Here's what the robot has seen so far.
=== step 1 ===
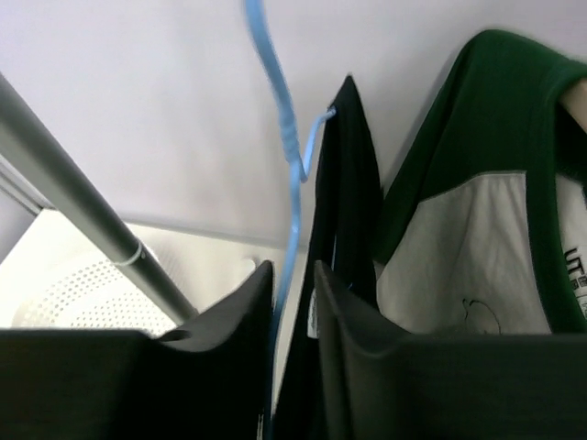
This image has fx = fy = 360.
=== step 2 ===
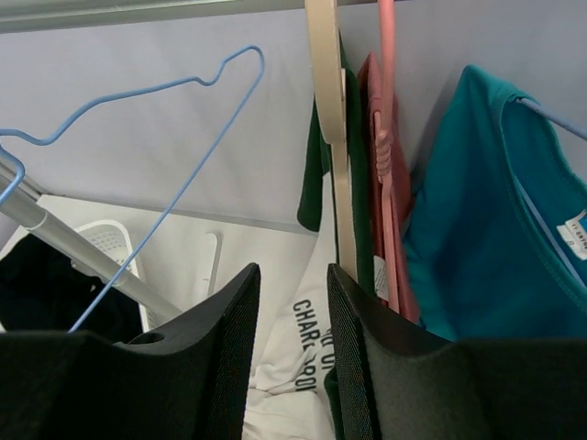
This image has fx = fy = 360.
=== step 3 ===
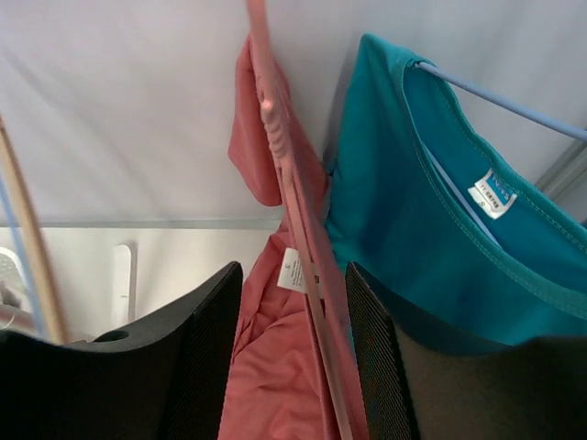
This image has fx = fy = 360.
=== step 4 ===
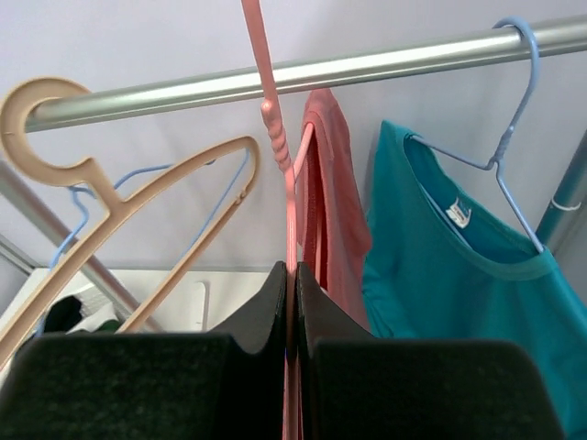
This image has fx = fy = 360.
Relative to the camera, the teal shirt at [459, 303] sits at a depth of 41.9 cm.
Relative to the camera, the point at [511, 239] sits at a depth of 29.0 cm.
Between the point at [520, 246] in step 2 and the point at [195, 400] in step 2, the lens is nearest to the point at [195, 400] in step 2.
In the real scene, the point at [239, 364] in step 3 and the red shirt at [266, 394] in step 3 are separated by 5.7 cm, point to point.
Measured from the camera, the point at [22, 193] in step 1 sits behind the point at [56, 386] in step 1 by 69.3 cm.
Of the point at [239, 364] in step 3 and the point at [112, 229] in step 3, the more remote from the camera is the point at [112, 229] in step 3.
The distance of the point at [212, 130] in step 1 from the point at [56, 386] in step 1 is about 45.6 cm.
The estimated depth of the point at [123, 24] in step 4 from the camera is 42.9 cm.
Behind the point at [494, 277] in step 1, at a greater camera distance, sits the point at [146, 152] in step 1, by 26.6 cm.
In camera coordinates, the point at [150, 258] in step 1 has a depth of 23.7 cm.
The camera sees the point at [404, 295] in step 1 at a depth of 46.6 cm.
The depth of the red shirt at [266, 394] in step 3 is 48.8 cm.
